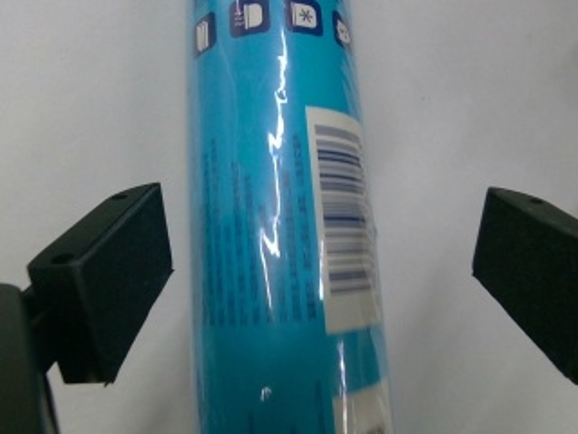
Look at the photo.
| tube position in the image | (284, 225) |
